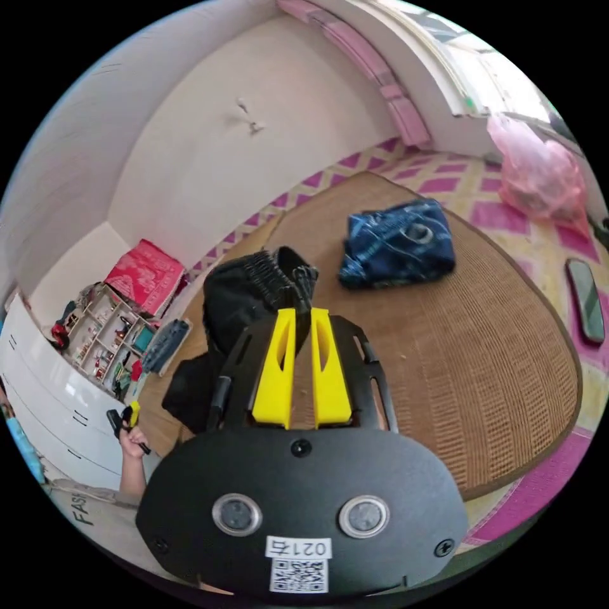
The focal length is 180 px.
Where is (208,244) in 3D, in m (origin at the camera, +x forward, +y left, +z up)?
(2.982, 1.866, 1.259)

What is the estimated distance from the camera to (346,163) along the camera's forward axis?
190.7 cm

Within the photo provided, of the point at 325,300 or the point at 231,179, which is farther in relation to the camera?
the point at 231,179

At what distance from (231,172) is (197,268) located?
2.158m

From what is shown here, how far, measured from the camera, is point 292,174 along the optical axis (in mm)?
2071

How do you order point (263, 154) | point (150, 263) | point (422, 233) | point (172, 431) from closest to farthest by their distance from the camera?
point (422, 233) → point (172, 431) → point (263, 154) → point (150, 263)

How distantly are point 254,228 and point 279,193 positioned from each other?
71.6 cm

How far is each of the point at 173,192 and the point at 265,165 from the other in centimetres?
175.6

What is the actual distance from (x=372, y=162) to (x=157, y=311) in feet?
14.799

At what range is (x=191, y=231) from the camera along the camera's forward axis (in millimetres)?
2779

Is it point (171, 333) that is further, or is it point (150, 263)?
point (150, 263)

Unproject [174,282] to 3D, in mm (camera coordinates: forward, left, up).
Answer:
(3230, 2843, 607)

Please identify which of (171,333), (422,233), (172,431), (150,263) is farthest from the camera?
(150,263)

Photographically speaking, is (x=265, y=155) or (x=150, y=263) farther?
(x=150, y=263)

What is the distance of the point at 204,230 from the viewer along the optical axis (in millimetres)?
2772

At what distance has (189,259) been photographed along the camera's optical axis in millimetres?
3259

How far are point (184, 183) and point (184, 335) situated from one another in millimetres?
2636

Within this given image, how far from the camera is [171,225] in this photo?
2.671 meters

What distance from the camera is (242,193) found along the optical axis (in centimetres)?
228.3

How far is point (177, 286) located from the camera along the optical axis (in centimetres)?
333.8

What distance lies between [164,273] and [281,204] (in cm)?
287.3

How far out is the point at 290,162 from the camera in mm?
1944

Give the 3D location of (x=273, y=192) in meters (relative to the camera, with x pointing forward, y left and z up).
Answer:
(2.270, 0.477, 1.729)
